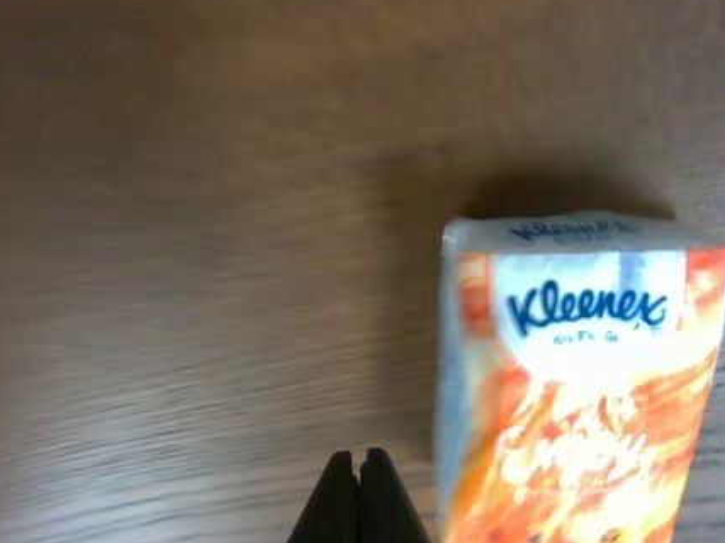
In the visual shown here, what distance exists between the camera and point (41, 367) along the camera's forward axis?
0.170 m

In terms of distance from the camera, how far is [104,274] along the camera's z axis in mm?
157

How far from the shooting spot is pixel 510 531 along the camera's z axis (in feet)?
0.409

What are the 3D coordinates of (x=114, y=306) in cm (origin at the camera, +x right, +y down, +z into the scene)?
(-7.2, 1.0, 16.0)

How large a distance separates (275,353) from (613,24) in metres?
0.117

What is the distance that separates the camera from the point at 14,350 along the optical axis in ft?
0.556

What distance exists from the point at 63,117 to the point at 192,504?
0.404 feet

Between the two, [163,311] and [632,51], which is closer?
[632,51]

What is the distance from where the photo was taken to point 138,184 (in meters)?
0.148

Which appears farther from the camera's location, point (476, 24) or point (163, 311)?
point (163, 311)

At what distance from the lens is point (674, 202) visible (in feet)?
0.425

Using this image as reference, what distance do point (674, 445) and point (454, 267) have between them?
6.2 cm

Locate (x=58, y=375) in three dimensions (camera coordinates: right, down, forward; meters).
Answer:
(-0.095, 0.033, 0.170)

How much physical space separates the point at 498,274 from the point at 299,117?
0.208 feet

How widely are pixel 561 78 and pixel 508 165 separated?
0.073ft

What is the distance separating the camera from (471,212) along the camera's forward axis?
13.7 centimetres

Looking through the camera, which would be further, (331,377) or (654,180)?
(331,377)

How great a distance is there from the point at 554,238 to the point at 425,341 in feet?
0.159

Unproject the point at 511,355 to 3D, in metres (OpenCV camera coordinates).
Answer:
(0.030, 0.017, 0.112)

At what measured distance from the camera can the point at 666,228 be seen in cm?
12.1

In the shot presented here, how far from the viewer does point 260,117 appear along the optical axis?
0.138 m
